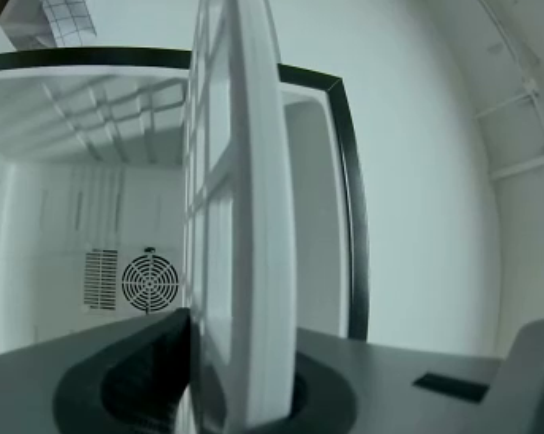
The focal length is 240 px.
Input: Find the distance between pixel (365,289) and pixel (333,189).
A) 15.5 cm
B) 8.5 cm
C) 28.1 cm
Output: B
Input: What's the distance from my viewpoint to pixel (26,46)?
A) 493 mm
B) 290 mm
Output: A
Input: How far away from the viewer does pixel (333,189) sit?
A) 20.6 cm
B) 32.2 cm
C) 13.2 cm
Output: A
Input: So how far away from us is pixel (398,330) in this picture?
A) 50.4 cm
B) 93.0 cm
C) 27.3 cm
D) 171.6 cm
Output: B
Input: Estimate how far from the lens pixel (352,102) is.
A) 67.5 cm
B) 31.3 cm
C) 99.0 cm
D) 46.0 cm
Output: C
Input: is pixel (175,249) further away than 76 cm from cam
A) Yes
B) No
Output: B
